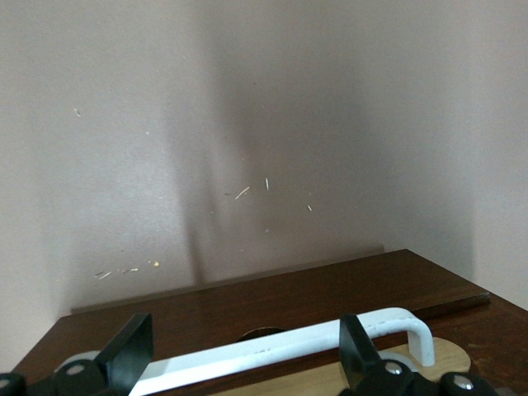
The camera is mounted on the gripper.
| Euclidean distance to the white bar at (x=206, y=365) from fingertips | 1 inch |
